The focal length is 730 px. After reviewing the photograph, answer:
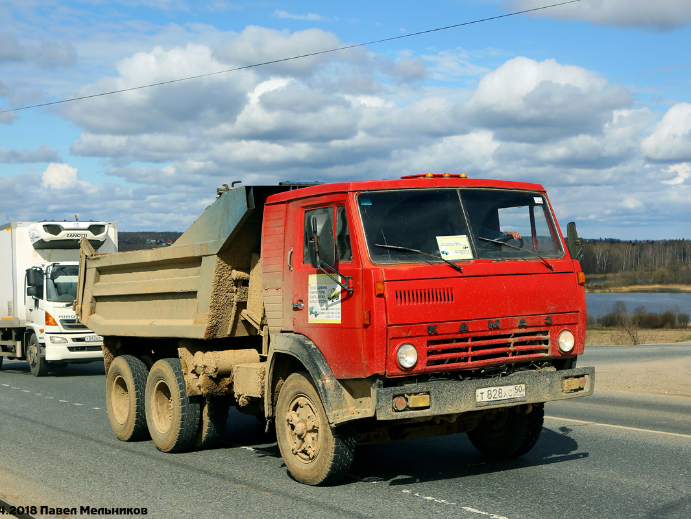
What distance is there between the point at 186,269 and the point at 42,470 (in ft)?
7.97

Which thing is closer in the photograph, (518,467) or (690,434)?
(518,467)

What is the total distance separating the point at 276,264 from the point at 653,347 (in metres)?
22.2

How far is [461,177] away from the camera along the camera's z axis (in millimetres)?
6386

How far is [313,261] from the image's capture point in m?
6.06

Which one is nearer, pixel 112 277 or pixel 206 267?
pixel 206 267

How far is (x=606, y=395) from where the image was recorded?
12.8m

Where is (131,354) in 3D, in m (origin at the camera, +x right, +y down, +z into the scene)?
(-2.79, 1.24, 9.56)

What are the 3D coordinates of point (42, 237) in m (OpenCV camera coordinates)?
(-7.41, -0.54, 17.96)

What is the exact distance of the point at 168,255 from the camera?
8222 millimetres

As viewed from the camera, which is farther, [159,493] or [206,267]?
[206,267]

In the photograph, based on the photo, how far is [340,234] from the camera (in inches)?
233

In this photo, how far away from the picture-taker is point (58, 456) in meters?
7.85

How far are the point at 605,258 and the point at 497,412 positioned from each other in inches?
1019

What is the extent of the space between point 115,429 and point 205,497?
3.60 metres

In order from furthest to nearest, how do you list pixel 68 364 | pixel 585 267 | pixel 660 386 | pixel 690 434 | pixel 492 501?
1. pixel 68 364
2. pixel 660 386
3. pixel 690 434
4. pixel 585 267
5. pixel 492 501

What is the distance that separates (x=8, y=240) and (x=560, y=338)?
16.1m

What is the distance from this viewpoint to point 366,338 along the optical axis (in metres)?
5.45

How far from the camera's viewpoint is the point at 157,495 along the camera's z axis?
20.2 ft

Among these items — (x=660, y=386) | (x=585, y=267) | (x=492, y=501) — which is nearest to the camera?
(x=492, y=501)

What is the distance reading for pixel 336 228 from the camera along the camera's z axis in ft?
19.6

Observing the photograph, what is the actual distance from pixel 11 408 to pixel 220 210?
6.86 m

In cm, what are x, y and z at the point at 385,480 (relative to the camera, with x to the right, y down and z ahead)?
(36, 195, 645)
